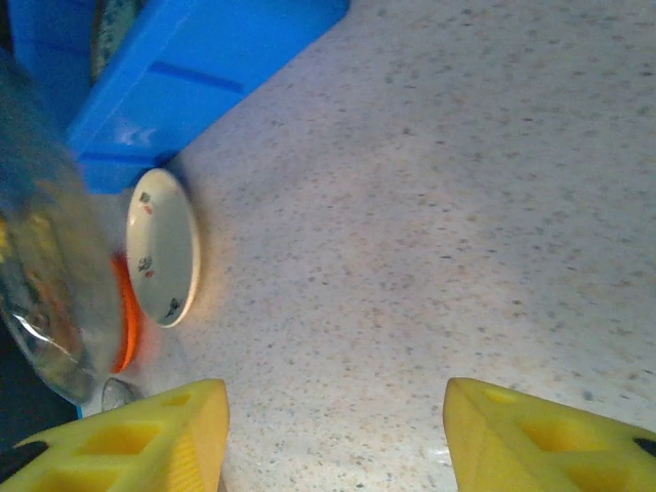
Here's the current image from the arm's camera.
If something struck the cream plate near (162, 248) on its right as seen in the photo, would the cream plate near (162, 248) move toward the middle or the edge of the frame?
the edge
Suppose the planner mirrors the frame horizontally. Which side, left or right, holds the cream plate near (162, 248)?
right
